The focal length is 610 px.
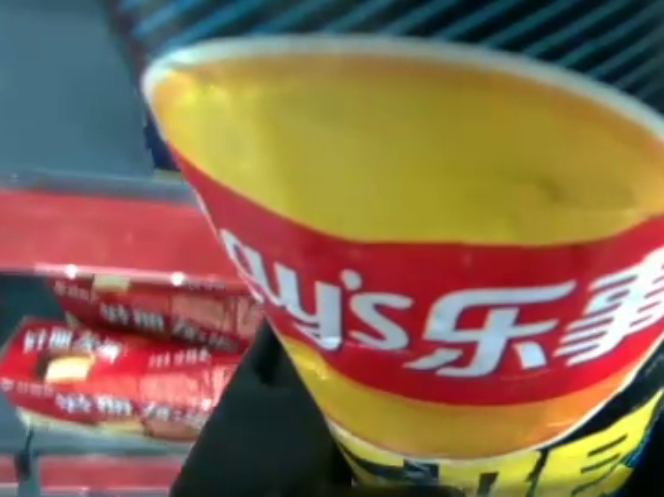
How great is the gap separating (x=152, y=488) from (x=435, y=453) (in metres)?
0.603

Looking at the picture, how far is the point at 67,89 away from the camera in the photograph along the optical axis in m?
0.334

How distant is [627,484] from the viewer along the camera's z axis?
0.082 metres

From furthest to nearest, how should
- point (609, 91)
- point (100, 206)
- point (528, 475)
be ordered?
point (100, 206) → point (528, 475) → point (609, 91)

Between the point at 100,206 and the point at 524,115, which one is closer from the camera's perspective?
the point at 524,115

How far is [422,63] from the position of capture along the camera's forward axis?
3.6 cm

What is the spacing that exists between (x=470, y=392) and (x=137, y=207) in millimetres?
268

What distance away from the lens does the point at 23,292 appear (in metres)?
0.678

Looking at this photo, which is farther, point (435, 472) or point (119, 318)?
point (119, 318)

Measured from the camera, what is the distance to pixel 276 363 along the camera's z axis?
95 mm

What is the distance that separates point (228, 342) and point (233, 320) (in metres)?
0.020

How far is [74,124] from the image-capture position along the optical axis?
0.319 metres

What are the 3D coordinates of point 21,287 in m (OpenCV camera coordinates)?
(-0.313, 0.038, 0.683)

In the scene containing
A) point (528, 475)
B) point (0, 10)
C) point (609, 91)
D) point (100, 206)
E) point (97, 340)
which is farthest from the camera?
point (97, 340)

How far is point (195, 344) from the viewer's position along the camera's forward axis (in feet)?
1.897

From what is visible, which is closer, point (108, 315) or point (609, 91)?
point (609, 91)

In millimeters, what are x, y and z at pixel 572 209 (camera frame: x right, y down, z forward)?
(17, -3, 42)

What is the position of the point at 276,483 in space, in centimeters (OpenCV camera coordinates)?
(-0.6, 2.8, 7.7)

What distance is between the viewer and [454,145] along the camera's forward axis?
1.55 inches

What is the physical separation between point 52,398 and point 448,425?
56.5 centimetres

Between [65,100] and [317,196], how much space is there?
321mm

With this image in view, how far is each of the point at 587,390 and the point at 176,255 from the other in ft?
0.898

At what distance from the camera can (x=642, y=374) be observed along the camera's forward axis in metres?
0.059
